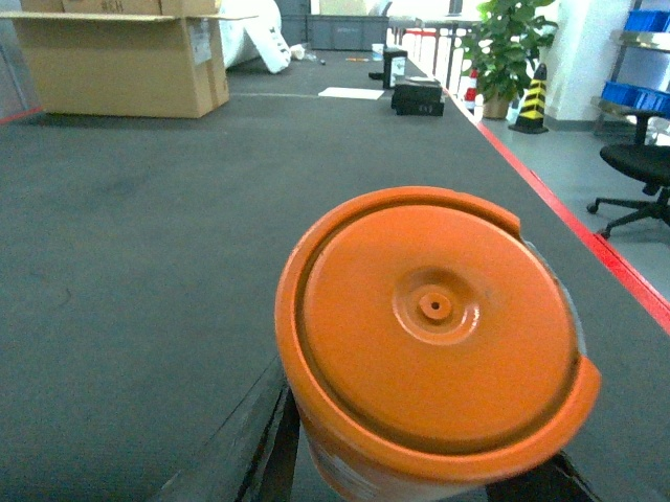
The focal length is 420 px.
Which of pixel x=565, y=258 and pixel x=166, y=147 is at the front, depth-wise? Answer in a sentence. Of pixel x=565, y=258 and pixel x=166, y=147, the camera is closer to pixel x=565, y=258.
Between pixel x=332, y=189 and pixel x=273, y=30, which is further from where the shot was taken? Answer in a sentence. When pixel x=273, y=30 and pixel x=332, y=189 are compared by camera distance, the farther is pixel x=273, y=30.
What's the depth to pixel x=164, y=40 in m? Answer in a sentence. The distance from the camera to pixel x=164, y=40 comes out to 1.055 m.
